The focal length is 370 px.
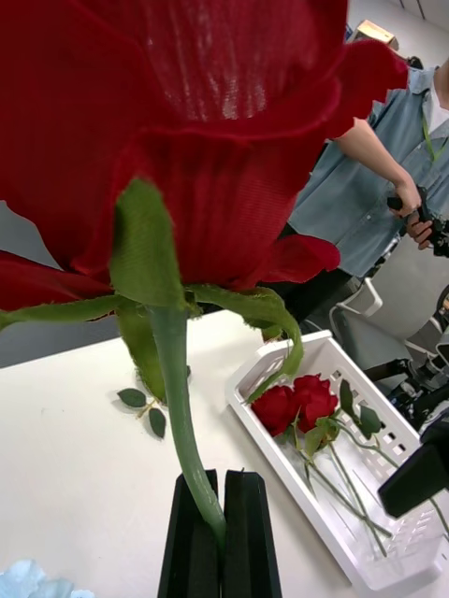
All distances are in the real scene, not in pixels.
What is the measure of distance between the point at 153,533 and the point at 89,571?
7.9cm

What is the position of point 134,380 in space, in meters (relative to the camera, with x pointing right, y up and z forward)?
(-0.137, -0.127, 0.570)

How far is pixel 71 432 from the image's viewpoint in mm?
459

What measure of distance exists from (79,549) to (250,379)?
34.6 centimetres

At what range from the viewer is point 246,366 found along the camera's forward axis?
2.001 feet

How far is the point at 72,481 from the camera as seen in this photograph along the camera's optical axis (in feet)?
1.371

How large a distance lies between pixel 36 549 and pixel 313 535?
37.6cm

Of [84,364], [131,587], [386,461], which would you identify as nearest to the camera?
[131,587]

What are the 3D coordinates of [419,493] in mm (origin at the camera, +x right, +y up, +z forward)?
(141, -139, 259)

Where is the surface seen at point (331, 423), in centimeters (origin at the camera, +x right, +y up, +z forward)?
(18.6, -21.3, 62.3)

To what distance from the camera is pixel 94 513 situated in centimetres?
40.6

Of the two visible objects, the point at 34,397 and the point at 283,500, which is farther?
the point at 283,500

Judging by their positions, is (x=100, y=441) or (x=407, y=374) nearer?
(x=100, y=441)

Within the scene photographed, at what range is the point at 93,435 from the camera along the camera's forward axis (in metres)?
0.470

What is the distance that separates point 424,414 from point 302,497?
53.2 cm

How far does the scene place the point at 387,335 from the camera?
6.236 feet

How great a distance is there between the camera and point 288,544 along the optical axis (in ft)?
1.640

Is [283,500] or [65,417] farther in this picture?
[283,500]

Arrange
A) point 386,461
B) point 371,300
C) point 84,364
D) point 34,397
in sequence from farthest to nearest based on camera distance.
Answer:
point 371,300
point 386,461
point 84,364
point 34,397

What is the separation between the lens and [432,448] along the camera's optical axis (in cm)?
26.1

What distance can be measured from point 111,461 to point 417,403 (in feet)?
2.550

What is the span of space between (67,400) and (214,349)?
0.310m

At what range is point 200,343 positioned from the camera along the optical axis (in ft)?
2.366
